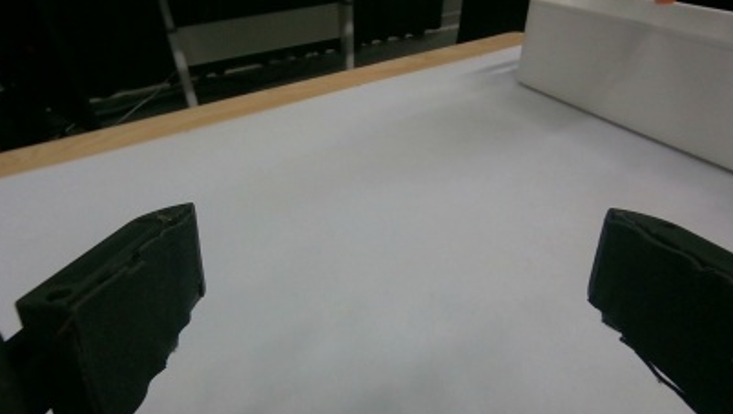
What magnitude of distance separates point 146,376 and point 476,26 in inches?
66.74

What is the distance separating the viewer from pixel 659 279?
74 mm

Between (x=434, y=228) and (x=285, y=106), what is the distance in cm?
23.9

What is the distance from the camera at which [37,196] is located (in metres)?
0.304

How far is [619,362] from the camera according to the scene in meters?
0.202

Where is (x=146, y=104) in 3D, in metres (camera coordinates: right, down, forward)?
(-1.051, -0.488, 1.865)

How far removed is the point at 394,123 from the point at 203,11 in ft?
5.619

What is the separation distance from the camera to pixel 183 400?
7.27 inches

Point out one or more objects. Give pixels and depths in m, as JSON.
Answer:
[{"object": "white box", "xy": [639, 73], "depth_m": 0.356}]

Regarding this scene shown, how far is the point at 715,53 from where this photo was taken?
30.6 cm

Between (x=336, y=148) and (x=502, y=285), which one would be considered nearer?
(x=502, y=285)

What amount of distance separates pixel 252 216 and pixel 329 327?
0.367ft

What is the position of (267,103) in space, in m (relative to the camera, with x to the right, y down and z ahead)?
(-0.121, -0.126, 0.479)

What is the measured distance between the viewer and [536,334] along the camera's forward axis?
8.43 inches

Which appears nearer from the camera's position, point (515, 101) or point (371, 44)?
point (515, 101)

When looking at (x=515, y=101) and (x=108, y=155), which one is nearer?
(x=108, y=155)

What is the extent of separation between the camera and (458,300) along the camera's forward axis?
23.1 cm

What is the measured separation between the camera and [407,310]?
225 mm
